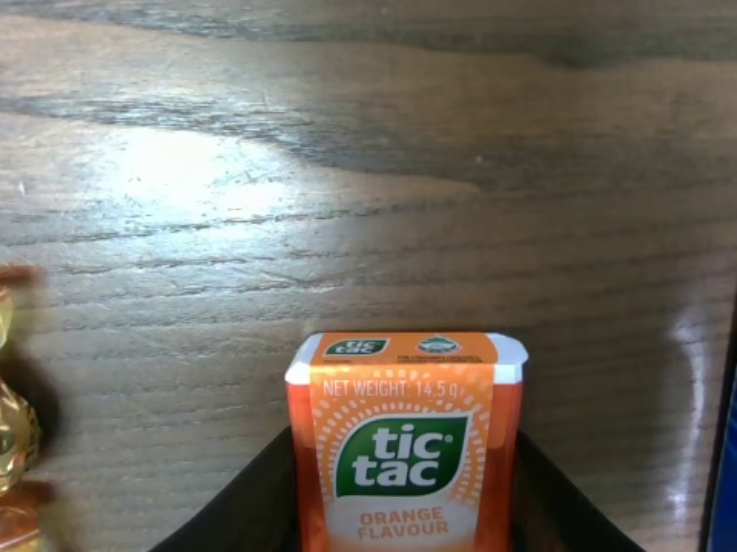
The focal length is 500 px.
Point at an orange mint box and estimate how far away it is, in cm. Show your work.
Location: (403, 397)
Edges: (295, 442), (513, 442)
Apparent span = 513 - 295 = 218 px
Actual span ≈ 3.5 cm
Depth = focal length × actual span / apparent span = 500 × 3.5 / 218 = 8.0 cm
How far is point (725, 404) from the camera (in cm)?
10.4
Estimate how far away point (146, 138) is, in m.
0.09
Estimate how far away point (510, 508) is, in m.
0.07
